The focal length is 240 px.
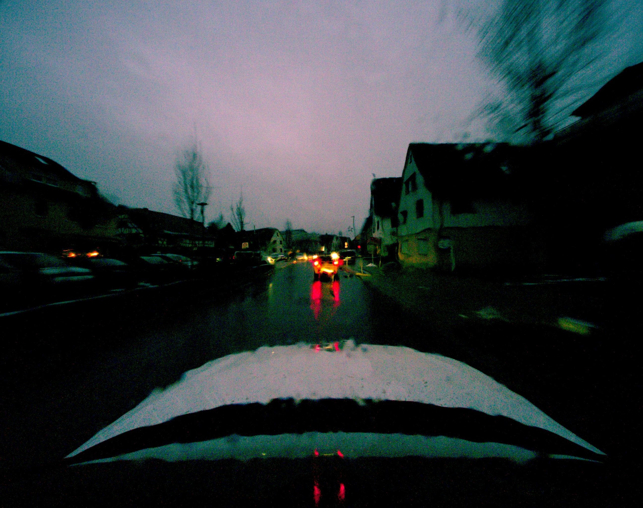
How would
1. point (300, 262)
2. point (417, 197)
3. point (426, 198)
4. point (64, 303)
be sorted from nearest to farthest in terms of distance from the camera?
point (64, 303), point (426, 198), point (417, 197), point (300, 262)

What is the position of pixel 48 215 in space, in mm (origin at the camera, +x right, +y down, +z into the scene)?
(-22175, -2913, 19225)

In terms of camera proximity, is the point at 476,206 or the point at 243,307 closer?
the point at 243,307

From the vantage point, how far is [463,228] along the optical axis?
15.8 m

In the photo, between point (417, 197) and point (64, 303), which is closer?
point (64, 303)

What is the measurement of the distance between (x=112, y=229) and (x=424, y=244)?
102 feet

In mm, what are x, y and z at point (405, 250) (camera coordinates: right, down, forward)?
(7200, -216, 21833)

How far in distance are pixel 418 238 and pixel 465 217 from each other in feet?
11.8

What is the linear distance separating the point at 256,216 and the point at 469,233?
31177mm

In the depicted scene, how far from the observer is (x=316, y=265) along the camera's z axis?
48.9 ft

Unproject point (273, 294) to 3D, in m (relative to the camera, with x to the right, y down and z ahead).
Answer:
(-2.02, 1.59, 9.33)

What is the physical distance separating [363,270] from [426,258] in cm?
457

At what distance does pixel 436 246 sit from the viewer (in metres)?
15.8

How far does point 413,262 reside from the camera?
1980 centimetres

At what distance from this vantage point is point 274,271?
2196 centimetres

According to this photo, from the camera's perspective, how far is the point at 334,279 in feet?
48.6

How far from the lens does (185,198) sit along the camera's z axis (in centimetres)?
1080

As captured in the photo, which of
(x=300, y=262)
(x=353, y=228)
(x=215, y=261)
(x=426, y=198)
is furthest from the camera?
(x=300, y=262)

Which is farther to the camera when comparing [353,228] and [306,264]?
[353,228]

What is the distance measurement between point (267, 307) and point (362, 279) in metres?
7.45

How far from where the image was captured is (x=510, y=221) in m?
15.8

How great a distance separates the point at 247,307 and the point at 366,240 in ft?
157

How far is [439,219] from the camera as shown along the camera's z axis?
15.8 meters
